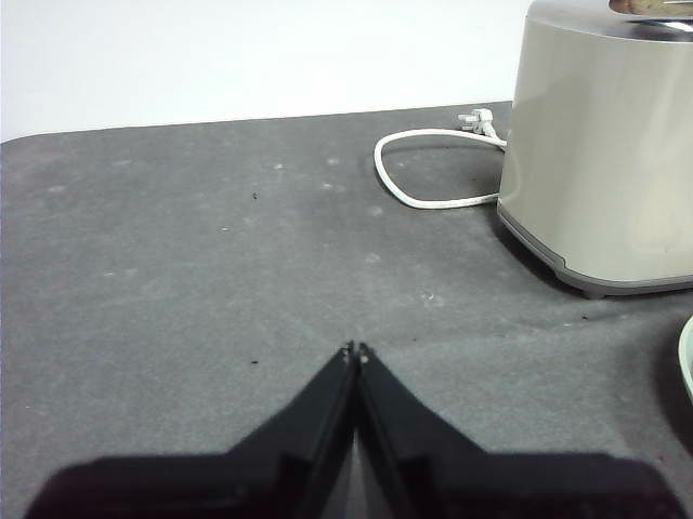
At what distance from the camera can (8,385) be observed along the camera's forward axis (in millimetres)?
293

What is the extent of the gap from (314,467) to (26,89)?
2.543ft

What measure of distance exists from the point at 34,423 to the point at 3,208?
0.321 meters

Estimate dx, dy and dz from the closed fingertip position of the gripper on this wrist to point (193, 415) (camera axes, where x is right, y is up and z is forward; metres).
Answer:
(-0.089, -0.059, 0.139)

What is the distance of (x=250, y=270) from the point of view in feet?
1.288

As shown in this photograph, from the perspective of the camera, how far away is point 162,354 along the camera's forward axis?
1.029 ft

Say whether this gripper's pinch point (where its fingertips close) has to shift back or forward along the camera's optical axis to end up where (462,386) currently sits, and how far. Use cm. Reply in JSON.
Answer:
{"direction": "forward", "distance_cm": 15.2}

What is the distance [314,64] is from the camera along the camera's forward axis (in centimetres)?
72.1

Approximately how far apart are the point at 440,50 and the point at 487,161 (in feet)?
0.865

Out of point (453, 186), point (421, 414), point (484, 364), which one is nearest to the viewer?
point (421, 414)

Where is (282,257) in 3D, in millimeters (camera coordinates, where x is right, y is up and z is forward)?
(-60, 2, 408)

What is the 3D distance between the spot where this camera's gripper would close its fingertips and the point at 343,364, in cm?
1.8

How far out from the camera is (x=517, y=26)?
0.753 meters

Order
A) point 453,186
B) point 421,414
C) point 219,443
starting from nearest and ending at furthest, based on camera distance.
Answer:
point 421,414, point 219,443, point 453,186

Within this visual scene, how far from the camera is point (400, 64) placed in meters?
0.747

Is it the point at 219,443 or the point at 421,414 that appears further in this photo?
the point at 219,443

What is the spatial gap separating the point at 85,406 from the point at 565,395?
0.271m

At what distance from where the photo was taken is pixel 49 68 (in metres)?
0.655

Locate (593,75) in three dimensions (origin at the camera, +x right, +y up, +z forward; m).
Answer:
(0.138, 0.107, 0.284)

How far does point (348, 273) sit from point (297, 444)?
30.7cm

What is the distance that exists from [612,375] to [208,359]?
243 mm

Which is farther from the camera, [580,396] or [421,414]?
[580,396]

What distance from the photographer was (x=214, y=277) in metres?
0.386

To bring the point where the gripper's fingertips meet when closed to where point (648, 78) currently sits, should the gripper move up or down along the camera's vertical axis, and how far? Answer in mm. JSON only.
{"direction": "up", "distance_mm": 124}

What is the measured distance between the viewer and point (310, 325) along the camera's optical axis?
33.4 cm

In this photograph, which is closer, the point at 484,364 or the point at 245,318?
the point at 484,364

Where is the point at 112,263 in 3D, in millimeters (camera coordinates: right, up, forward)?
(-199, -3, 405)
